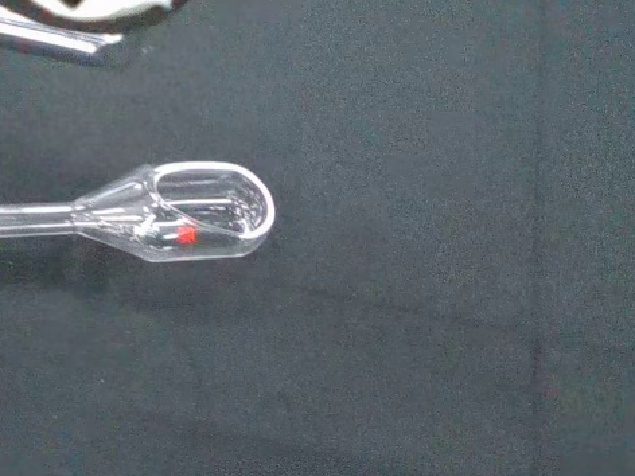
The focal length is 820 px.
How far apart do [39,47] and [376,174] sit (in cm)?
15.4

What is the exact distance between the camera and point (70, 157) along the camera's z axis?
1.074 ft

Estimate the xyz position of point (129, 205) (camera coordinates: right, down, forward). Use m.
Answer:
(-0.067, -0.012, 0.293)

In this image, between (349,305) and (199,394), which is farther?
(349,305)

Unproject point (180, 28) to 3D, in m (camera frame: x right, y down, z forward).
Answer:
(-0.061, -0.094, 0.373)

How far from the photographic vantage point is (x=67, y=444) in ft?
0.880

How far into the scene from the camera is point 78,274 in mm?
301

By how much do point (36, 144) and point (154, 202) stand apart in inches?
2.70

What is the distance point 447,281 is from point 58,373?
0.150 m

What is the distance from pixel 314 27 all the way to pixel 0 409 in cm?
21.9

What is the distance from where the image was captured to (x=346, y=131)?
1.171ft

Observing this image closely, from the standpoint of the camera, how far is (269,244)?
1.052 feet

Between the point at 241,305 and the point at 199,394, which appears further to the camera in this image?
the point at 241,305

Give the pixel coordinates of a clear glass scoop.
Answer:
[160, 219]

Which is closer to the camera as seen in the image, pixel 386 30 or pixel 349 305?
pixel 349 305

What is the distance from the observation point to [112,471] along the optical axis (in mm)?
266

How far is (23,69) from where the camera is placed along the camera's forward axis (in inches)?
13.68

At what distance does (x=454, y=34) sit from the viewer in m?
0.399
